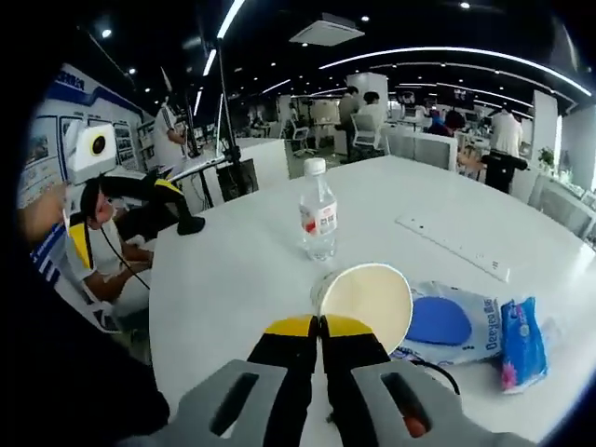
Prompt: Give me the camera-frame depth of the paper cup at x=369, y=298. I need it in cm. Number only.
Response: 13.4

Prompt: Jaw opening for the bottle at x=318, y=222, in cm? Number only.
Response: 5.9

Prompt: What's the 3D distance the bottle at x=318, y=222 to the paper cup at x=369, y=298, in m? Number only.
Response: 0.185

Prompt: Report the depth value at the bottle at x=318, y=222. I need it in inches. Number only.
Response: 12.0

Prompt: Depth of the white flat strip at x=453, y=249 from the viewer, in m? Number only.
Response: 0.350

